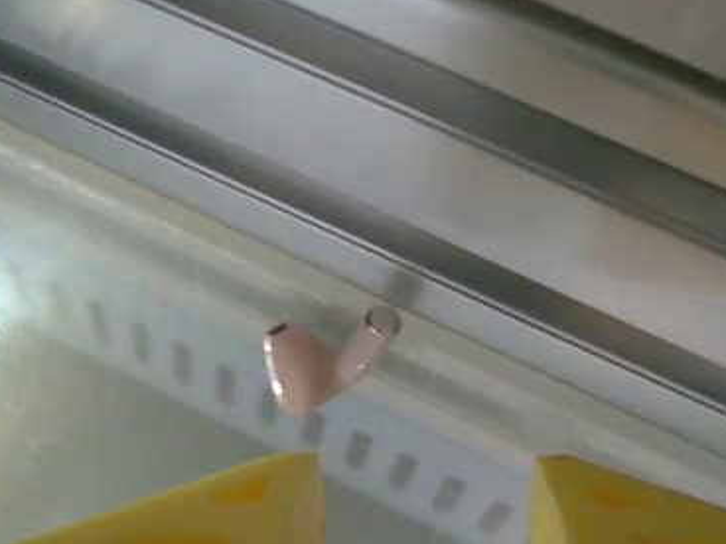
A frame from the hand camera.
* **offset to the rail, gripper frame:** 41 mm right / 10 mm up / 21 mm forward
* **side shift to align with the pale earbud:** 19 mm left
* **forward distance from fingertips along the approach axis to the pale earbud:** 44 mm
